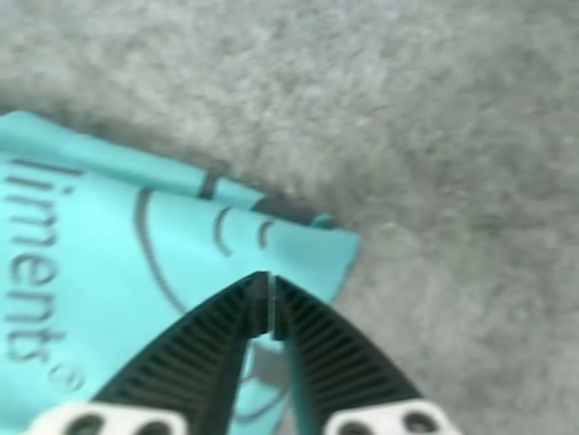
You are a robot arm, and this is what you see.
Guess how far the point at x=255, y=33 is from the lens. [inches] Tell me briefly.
Depth: 5.2 in.
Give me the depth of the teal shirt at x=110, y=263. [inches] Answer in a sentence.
The depth is 5.1 in.
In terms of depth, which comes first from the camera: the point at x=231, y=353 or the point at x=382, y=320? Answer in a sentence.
The point at x=231, y=353 is closest.
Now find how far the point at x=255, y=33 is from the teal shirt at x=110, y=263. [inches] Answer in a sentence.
The distance is about 3.4 in.
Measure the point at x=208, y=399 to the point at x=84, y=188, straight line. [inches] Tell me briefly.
About 3.0 in apart.
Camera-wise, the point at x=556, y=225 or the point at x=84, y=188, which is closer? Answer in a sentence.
The point at x=84, y=188 is closest.
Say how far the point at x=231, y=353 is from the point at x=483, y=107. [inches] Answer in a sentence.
They're about 4.5 in apart.
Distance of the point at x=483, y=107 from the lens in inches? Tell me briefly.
Looks like 5.5 in.
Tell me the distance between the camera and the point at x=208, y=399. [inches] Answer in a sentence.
I'd say 3.2 in.
